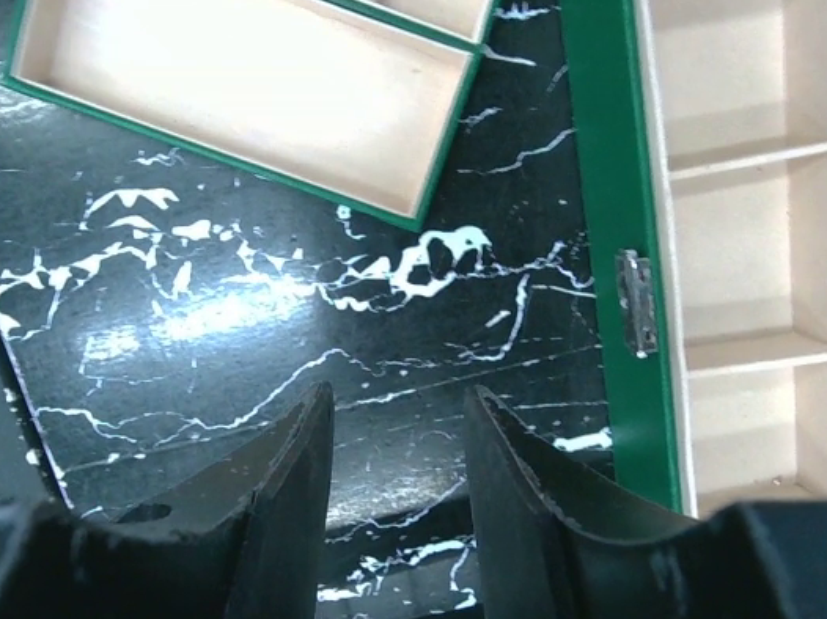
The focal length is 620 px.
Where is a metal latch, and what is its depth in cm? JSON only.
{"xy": [637, 299], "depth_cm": 20.4}
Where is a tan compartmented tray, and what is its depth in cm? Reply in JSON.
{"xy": [148, 32], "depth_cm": 22.8}
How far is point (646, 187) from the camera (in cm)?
19.5
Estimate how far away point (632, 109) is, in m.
0.192
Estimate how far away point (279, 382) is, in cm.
26.1
